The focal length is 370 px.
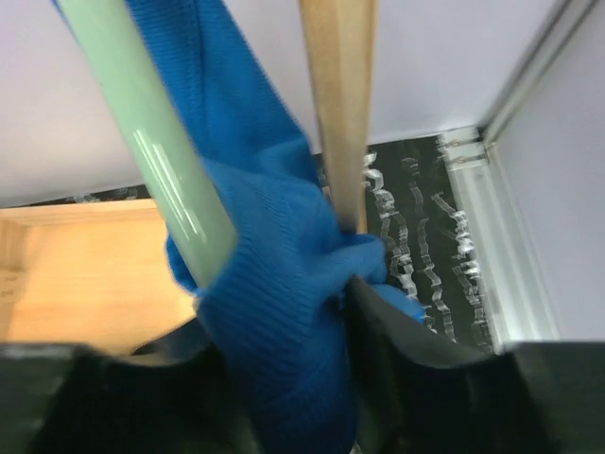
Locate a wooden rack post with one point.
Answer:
[340, 104]

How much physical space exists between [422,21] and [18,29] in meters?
0.379

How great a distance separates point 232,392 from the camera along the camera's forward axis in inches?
3.38

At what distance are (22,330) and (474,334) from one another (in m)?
0.662

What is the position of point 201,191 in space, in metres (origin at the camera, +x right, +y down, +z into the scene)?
(-0.024, -0.009, 0.086)

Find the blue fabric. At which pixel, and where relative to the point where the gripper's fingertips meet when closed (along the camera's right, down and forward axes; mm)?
[284, 312], offset (-4, 0, -60)

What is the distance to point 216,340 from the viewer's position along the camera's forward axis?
0.082 m

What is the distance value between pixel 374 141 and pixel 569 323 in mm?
372

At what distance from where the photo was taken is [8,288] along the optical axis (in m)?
0.559

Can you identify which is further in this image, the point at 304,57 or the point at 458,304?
the point at 458,304

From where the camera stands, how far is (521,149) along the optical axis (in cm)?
52.9

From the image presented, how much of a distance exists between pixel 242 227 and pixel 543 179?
0.523 m

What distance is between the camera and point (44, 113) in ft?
1.395

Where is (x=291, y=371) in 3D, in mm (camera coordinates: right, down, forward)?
(-4, 34, 89)

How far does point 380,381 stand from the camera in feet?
0.239

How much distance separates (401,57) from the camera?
1.386 ft

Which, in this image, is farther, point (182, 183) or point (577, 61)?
point (577, 61)

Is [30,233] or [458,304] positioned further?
[30,233]

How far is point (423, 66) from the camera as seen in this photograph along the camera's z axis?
44.6 centimetres
